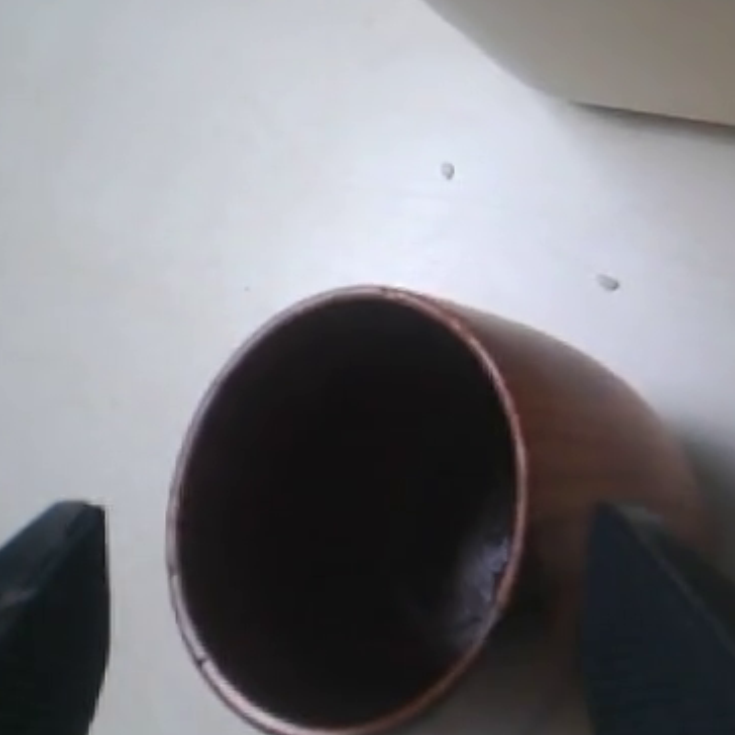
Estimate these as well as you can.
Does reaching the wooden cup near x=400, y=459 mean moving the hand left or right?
Right!
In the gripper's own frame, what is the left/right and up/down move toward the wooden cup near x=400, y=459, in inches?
Right by 0.4 inches, down by 1.0 inches.
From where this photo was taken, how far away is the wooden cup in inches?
Roughly 7.8 inches.
